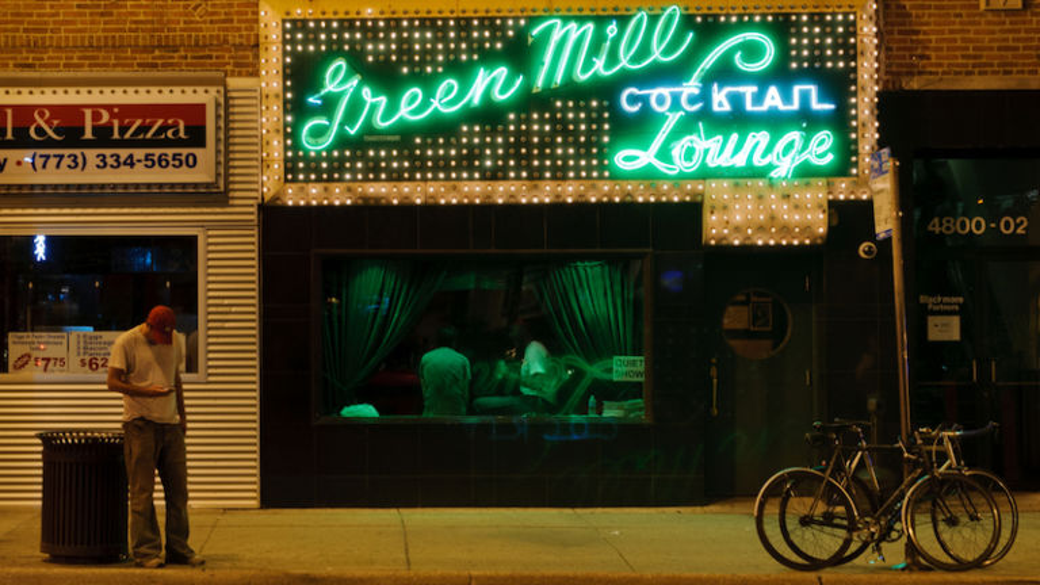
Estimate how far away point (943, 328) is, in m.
10.789
